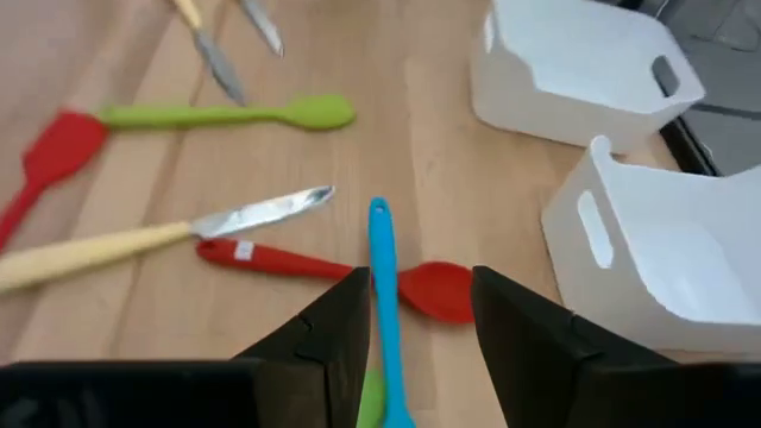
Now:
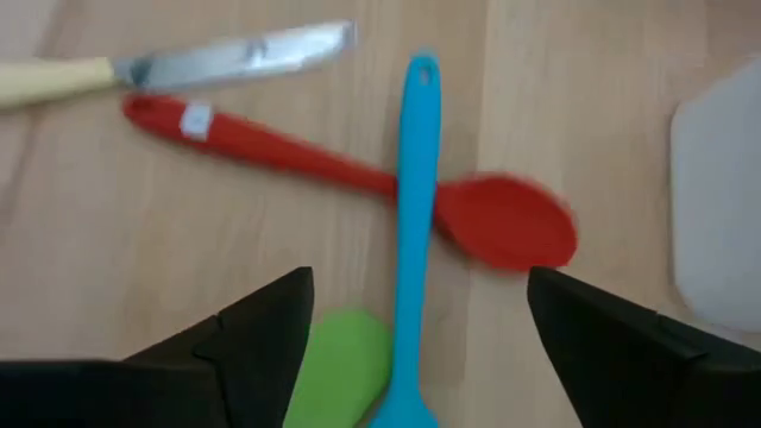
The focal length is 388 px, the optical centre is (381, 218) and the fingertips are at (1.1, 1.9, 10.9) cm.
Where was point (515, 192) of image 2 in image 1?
[449, 270]
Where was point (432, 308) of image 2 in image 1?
[407, 357]
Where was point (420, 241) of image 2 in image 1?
[392, 308]
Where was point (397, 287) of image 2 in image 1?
[382, 340]
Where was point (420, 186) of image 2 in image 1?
[387, 274]
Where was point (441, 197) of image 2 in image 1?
[401, 279]
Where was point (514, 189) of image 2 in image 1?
[449, 269]
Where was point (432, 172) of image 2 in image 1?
[393, 265]
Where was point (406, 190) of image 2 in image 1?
[378, 278]
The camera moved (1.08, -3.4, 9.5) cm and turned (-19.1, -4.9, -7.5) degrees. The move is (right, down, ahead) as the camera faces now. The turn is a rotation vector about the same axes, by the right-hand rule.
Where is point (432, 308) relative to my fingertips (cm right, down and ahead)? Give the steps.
Match in image 1: (407, 357)
Lens distortion: small
Without the rotation = (407, 357) rotated by (19.1, 4.9, 7.5) degrees = (429, 227)
Disparity in y = 227 − 308 = -81 px
Pixels from centre = 227 − 218 = 9 px
Depth = (focal length × move down − pixels from centre × move ahead) ÷ disparity = (388 × (-3.4) − 9 × 9.5) ÷ (-81) = (-1319.2 − 85.5) ÷ (-81) = -1404.7 ÷ (-81) = 17.3 cm
Right of the camera = (x − centre x) × depth ÷ focal length = (432 − 381) × 17.3 ÷ 388 = 2.3 cm
Down from the camera = (y − centre y) × depth ÷ focal length = (308 − 218) × 17.3 ÷ 388 = 4.0 cm
Offset = (right, down, depth) − fingertips = (2.3, 4.0, 17.3) − (1.1, 1.9, 10.9) = (1.2, 2.1, 6.4) cm
Would the fingertips close on that exact spot? no
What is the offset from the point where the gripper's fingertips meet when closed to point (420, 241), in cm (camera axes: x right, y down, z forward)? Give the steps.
Match in image 1: (392, 308)
Lens distortion: small
Without the rotation = (392, 308) rotated by (19.1, 4.9, 7.5) degrees = (422, 180)
Disparity in y = 180 − 241 = -61 px
Pixels from centre = 180 − 218 = -38 px
Depth = (focal length × move down − pixels from centre × move ahead) ÷ disparity = (388 × (-3.4) − (-38) × 9.5) ÷ (-61) = (-1319.2 − (-361)) ÷ (-61) = -958.2 ÷ (-61) = 15.7 cm
Right of the camera = (x − centre x) × depth ÷ focal length = (420 − 381) × 15.7 ÷ 388 = 1.6 cm
Down from the camera = (y − centre y) × depth ÷ focal length = (241 − 218) × 15.7 ÷ 388 = 0.9 cm
Offset = (right, down, depth) − fingertips = (1.6, 0.9, 15.7) − (1.1, 1.9, 10.9) = (0.5, -1.0, 4.8) cm
Would the fingertips close on that exact spot? no
